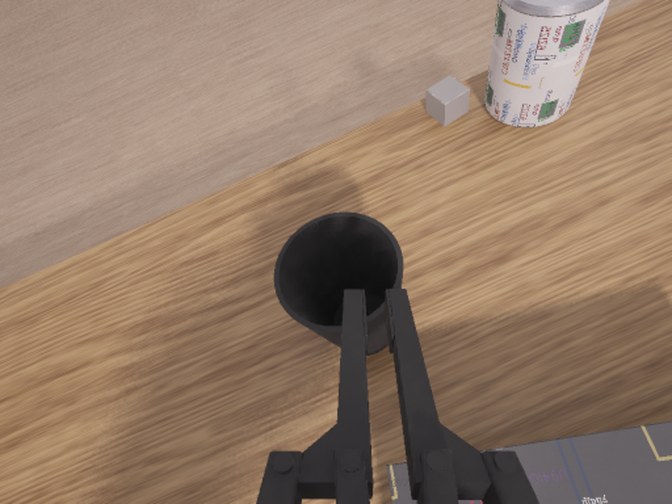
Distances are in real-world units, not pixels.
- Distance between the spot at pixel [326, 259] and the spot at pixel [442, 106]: 197 mm
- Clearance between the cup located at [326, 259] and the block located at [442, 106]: 177 mm
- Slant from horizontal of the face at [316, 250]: 83 deg
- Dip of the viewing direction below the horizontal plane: 59 deg
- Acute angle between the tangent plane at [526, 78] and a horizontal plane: 90 deg
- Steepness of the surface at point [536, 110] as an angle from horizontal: 90 deg
